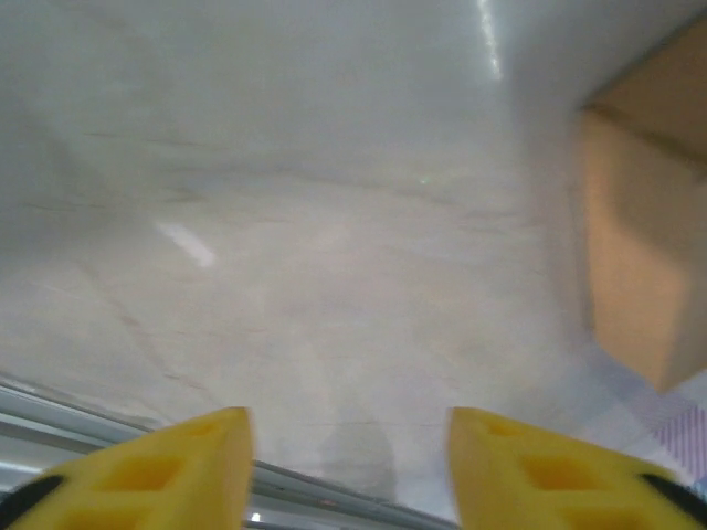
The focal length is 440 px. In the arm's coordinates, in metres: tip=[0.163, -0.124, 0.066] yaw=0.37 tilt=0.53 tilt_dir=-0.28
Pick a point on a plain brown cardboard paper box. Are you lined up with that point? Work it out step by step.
Plain brown cardboard paper box: at (644, 124)
Spot straight below the gripper: (276, 283)
Error right in the picture ≈ 0.105 m
Error up in the picture ≈ 0.035 m
Picture right, in the arm's axes = (cos(yaw), sin(yaw)) = (cos(0.37), sin(0.37)) = (0.932, 0.362)
Picture up, in the arm's axes = (-sin(yaw), cos(yaw)) = (-0.362, 0.932)
Move = error right × picture right + error up × picture up = 0.105 × (0.932, 0.362) + 0.035 × (-0.362, 0.932) = (0.085, 0.071) m
Goal = tip + move = (0.163, -0.124) + (0.085, 0.071) = (0.248, -0.053) m
Distance to move = √(0.085² + 0.071²) = 0.111 m
Lined up (within 0.02 m)? 0.111 ≥ 0.02, so no
